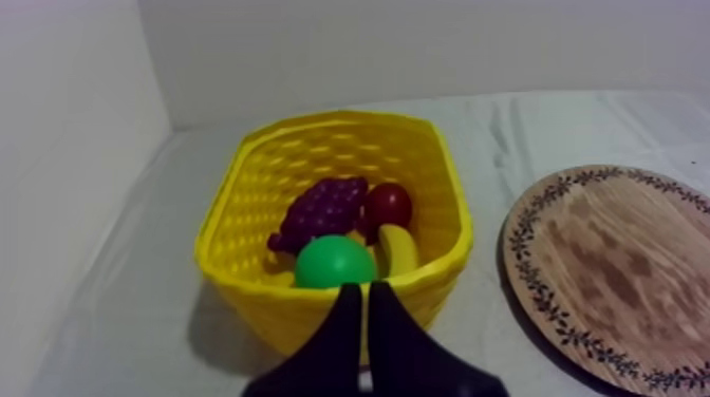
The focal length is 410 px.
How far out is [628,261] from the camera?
32.3 centimetres

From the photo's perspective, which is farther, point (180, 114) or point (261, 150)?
point (180, 114)

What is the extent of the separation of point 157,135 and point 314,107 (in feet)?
0.91

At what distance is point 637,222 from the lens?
36.2cm

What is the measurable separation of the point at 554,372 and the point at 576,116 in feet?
1.43

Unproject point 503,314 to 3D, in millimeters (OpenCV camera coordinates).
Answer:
(124, 93, 316)

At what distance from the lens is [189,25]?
58.8 cm

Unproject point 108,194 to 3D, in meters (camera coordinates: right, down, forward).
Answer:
(-0.342, -0.010, 0.495)

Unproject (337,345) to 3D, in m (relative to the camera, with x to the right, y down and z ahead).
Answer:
(-0.003, 0.030, 0.081)

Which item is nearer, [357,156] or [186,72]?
[357,156]

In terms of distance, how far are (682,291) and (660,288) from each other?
0.080ft

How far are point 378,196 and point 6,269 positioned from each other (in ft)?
1.30

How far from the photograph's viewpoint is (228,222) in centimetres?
32.8

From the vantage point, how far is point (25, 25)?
31.7cm

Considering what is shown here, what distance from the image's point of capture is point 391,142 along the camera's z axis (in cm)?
41.0

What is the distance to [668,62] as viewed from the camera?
0.59 m

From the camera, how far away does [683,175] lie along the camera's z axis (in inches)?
16.01

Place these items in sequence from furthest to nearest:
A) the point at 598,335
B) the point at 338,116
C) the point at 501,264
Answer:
1. the point at 338,116
2. the point at 501,264
3. the point at 598,335

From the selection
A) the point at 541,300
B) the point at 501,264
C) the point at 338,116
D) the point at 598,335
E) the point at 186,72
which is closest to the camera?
the point at 598,335

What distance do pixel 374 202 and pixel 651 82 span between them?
2.098ft

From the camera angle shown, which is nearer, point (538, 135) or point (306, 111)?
point (538, 135)

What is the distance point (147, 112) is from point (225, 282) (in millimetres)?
504

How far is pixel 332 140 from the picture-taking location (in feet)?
1.38
